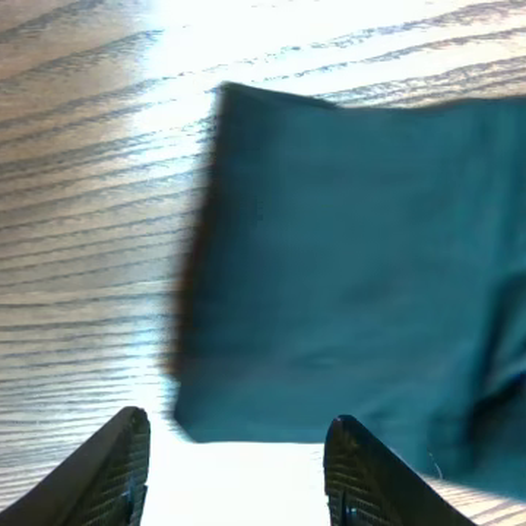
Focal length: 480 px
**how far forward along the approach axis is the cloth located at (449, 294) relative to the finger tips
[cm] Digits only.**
12.2

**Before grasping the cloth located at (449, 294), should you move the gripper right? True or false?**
True

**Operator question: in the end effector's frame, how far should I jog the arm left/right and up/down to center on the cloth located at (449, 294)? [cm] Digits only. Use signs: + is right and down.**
[9.8, 3.8]

